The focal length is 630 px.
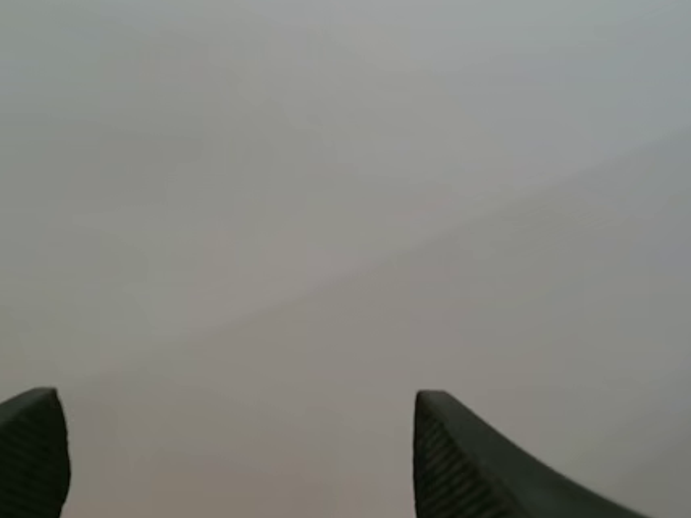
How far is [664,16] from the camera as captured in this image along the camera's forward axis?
317 mm

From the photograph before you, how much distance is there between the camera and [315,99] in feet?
1.118

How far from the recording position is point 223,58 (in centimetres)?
32.8

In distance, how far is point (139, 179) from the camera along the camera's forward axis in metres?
0.369

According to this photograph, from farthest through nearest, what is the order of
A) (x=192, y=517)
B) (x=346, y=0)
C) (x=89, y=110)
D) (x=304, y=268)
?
(x=192, y=517) > (x=304, y=268) > (x=89, y=110) > (x=346, y=0)

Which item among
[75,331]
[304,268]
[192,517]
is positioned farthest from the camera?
[192,517]

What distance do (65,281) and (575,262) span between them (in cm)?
33.2

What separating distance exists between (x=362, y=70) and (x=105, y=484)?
0.415 m

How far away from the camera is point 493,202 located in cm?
37.5

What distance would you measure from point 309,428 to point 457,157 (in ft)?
0.796

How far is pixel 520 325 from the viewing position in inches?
16.71

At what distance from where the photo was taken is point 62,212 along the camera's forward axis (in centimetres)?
38.2

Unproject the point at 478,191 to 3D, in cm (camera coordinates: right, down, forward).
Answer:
(7.8, -4.0, 37.1)

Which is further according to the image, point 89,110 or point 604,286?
point 604,286

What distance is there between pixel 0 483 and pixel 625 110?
34.4 cm

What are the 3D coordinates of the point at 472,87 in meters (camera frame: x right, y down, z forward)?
(0.067, -0.092, 0.337)

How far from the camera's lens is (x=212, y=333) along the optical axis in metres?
0.433

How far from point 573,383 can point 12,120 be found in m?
0.405

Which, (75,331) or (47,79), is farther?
(75,331)

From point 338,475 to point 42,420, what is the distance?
1.434ft

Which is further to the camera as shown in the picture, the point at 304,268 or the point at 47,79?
the point at 304,268

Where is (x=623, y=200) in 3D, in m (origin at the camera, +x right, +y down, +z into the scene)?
(0.163, -0.034, 0.374)

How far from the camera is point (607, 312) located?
0.418 meters
